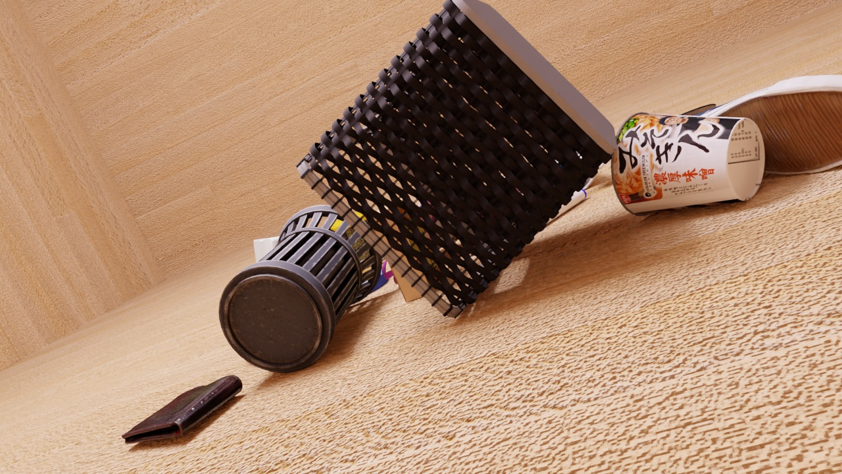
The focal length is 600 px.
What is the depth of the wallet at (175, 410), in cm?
71.7
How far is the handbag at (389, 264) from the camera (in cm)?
96.0
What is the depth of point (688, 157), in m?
0.614
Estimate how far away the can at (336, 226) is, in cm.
119.7
